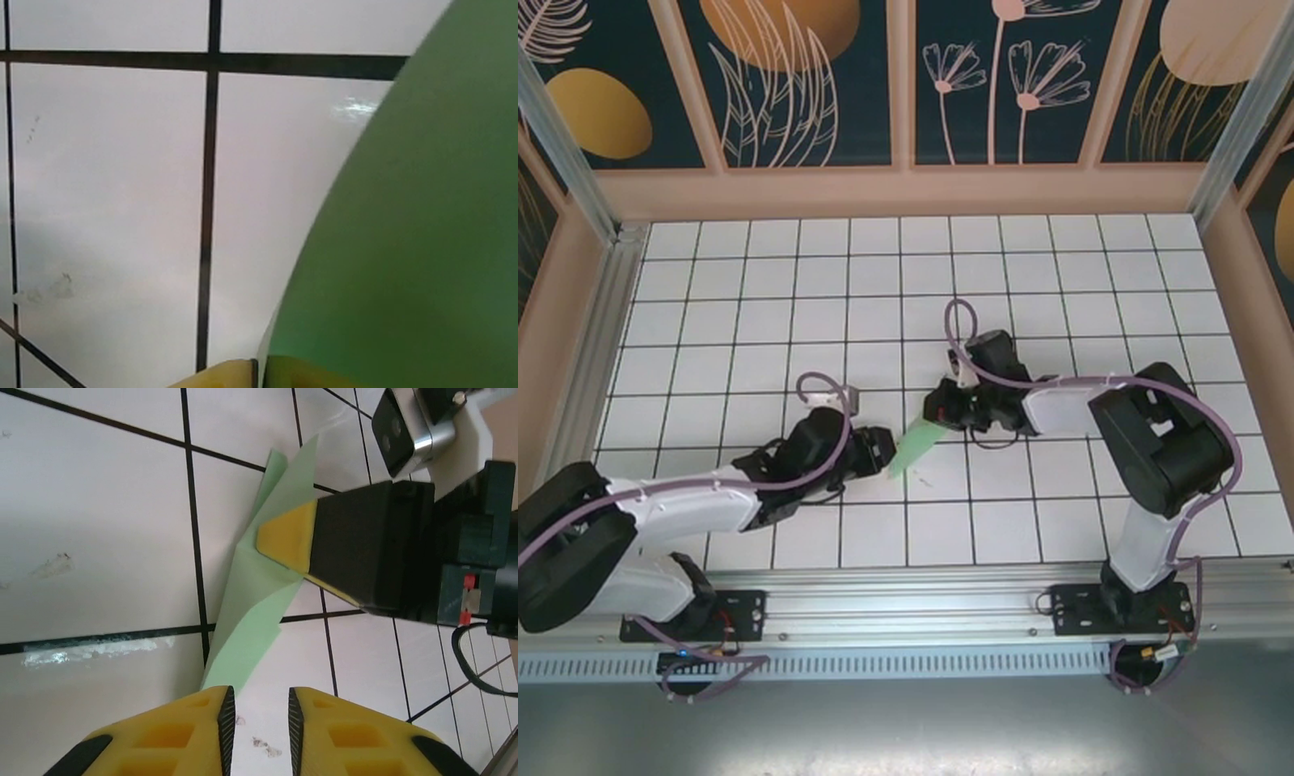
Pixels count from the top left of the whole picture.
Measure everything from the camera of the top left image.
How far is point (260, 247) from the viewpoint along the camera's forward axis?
111 mm

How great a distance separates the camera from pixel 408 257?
0.279 ft

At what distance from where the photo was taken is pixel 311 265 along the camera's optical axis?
99mm

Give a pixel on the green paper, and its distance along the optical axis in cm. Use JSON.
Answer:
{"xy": [500, 265], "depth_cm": 7.5}

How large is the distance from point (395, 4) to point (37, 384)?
17.5 centimetres

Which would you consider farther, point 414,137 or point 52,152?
point 52,152

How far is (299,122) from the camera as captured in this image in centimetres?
10.1

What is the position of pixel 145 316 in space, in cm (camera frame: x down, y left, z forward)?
(3.1, 2.9, 14.2)

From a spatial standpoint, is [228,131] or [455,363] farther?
[228,131]

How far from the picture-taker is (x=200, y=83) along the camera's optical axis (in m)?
0.12

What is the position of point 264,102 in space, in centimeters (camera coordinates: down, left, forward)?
(-1.8, -0.1, 10.6)

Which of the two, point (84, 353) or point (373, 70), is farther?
point (84, 353)

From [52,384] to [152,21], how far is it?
128 mm

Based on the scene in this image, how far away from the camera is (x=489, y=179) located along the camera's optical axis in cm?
7.5

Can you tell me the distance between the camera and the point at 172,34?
4.79 inches

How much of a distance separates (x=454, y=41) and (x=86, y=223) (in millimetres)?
114

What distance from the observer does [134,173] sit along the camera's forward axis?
13.8 centimetres

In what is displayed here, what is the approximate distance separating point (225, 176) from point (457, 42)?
0.06 meters
